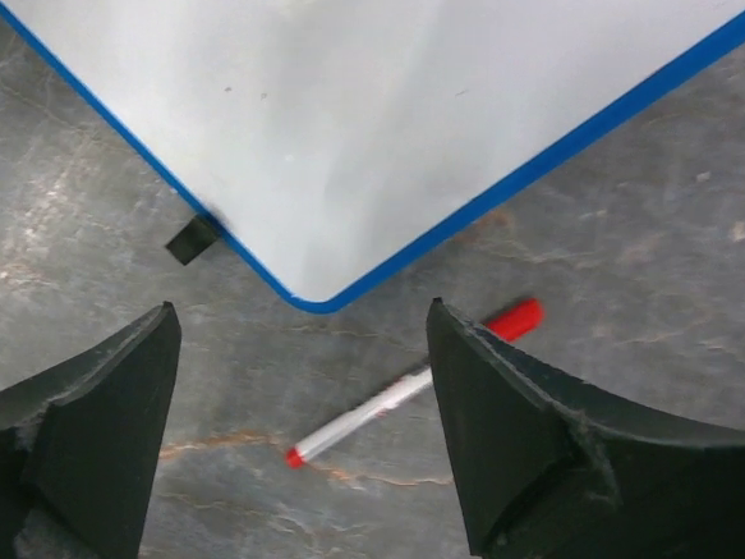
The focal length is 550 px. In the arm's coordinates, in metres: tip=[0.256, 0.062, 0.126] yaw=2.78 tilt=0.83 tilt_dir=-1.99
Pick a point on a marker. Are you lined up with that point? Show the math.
Marker: at (520, 319)
Where the gripper would land if it went straight down: (294, 282)
Error right in the picture ≈ 0.108 m
Error up in the picture ≈ -0.021 m
Picture right, in the arm's axes = (cos(yaw), sin(yaw)) = (cos(2.78), sin(2.78)) = (-0.935, 0.354)
Picture up, in the arm's axes = (-sin(yaw), cos(yaw)) = (-0.354, -0.935)
Move = error right · picture right + error up · picture up = 0.108 · (-0.935, 0.354) + (-0.021) · (-0.354, -0.935) = (-0.094, 0.058) m
New position = tip + move = (0.256, 0.062) + (-0.094, 0.058) = (0.162, 0.120) m
Distance to move = √((-0.094)² + 0.058²) = 0.110 m
Lined up (within 0.02 m)? 0.110 ≥ 0.02, so no
